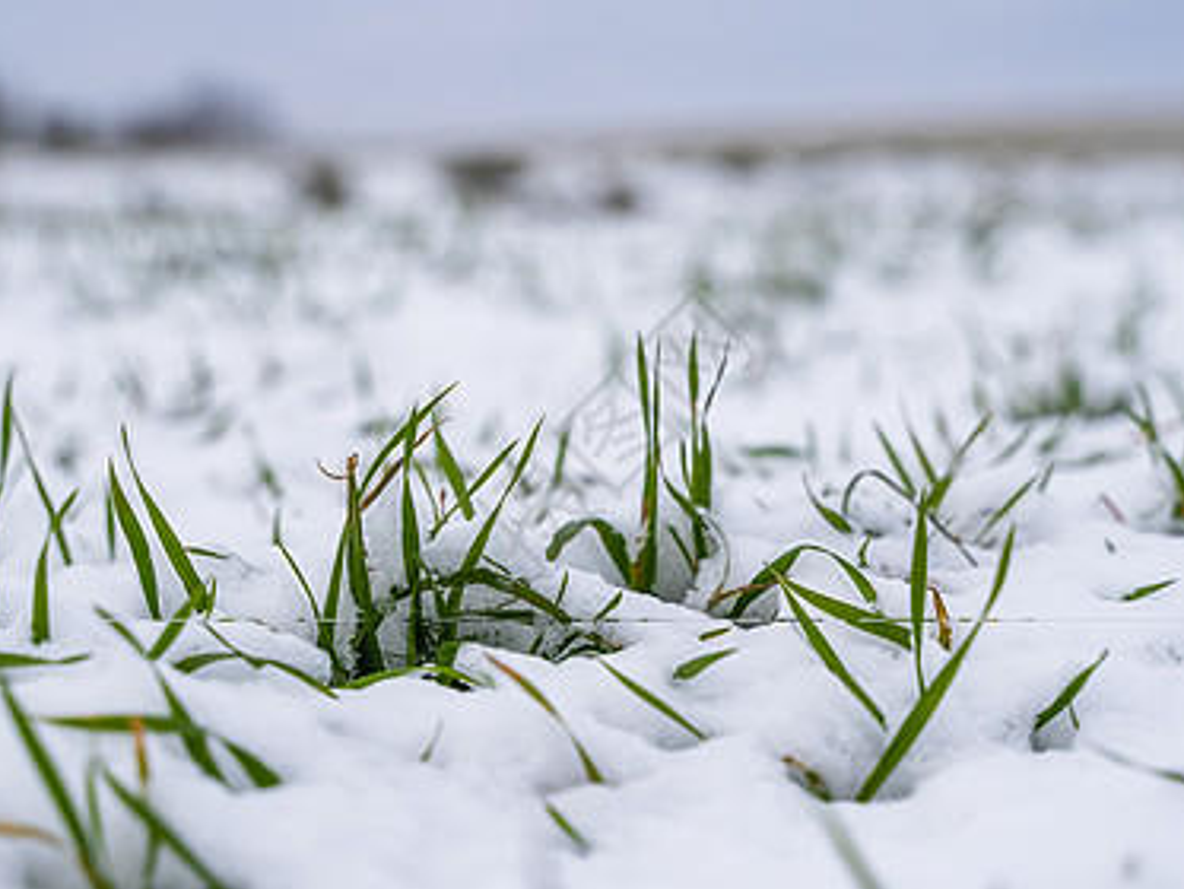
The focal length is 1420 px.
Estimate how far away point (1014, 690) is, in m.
0.405
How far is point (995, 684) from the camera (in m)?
0.408
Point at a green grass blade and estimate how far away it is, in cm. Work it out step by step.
Position in the image: (49, 773)
Edges: (1, 677), (90, 868)
Size in pixels = sqrt((90 - 1)**2 + (868 - 677)**2) = 211 px
Real size ~ 4.6 cm
Distance = focal length * real size / size in pixels = 1420 * 4.6 / 211 = 31.0 cm
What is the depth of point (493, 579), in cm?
44.4
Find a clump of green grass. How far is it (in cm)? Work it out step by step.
Position in the image: (420, 573)
Edges: (372, 677), (449, 388)
Size in pixels = sqrt((449 - 372)**2 + (677 - 388)**2) = 299 px
Real size ~ 9.4 cm
Distance = focal length * real size / size in pixels = 1420 * 9.4 / 299 = 44.6 cm
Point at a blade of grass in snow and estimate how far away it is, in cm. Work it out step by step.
Position in the image: (934, 690)
Edges: (864, 801), (1014, 528)
Size in pixels = sqrt((1014 - 864)**2 + (801 - 528)**2) = 311 px
Real size ~ 8.3 cm
Distance = focal length * real size / size in pixels = 1420 * 8.3 / 311 = 37.9 cm
